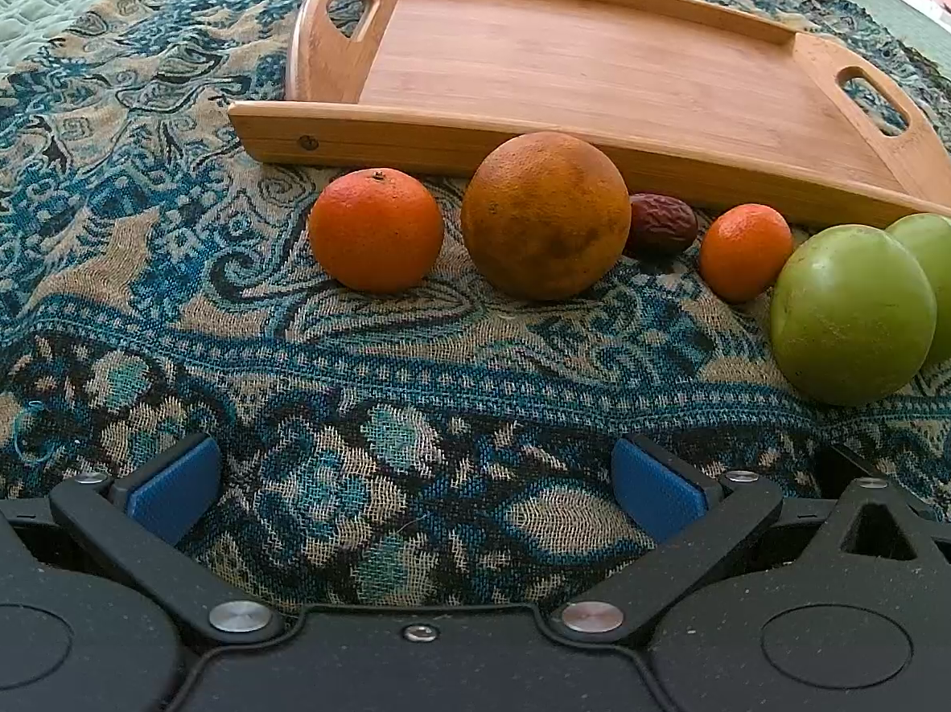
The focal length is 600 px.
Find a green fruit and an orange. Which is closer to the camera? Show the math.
Green fruit: at (854, 308), depth ≈ 13.9 cm
Orange: at (375, 227), depth ≈ 16.8 cm
Compare the depths: 13.9 < 16.8
Closer to the camera: green fruit
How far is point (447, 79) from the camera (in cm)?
27.6
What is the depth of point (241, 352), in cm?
16.4
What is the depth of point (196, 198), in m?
0.21
